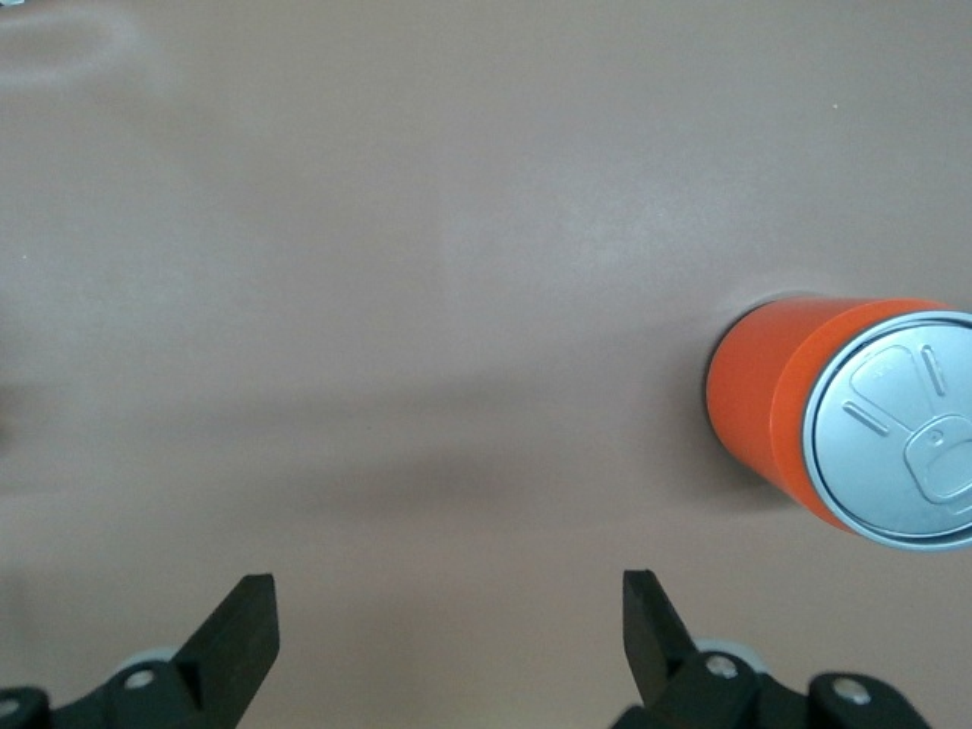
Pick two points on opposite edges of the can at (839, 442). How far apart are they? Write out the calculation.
Actual size ~ 17.0 cm
Opposite edges: (839, 298), (839, 526)
Apparent size = 526 - 298 = 228 px
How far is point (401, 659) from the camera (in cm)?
66.2
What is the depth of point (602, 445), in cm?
61.5
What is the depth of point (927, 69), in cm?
54.8
